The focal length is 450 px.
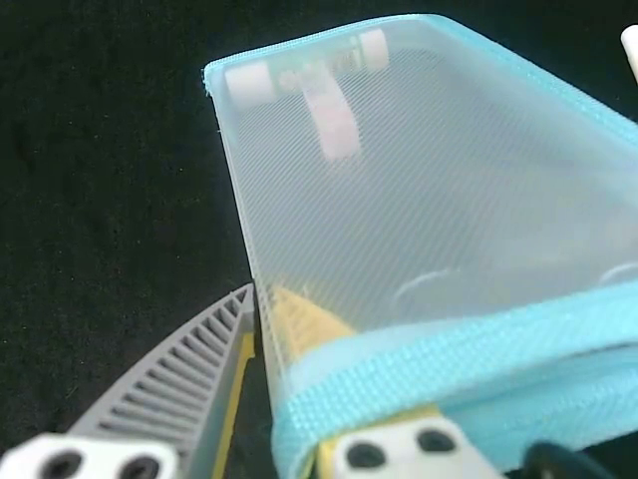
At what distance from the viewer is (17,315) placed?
9.47 inches

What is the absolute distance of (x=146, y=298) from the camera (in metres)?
0.234

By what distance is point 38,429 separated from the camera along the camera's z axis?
9.60 inches

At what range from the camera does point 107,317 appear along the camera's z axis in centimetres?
23.5

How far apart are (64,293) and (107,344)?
36mm

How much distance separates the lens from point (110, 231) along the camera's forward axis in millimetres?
238

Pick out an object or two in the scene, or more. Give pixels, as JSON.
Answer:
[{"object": "pouch", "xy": [430, 200]}]

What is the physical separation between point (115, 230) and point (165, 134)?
57mm

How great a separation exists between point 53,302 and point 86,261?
2.8 cm

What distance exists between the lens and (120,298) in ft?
0.769

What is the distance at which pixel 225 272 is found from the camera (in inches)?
9.21

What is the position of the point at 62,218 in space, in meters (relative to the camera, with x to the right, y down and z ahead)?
(-0.129, -0.008, 0.238)

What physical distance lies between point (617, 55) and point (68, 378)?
1.157 feet

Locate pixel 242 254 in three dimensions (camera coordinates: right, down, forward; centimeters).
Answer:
(-3.5, 1.1, 23.8)

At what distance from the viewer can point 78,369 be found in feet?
0.787
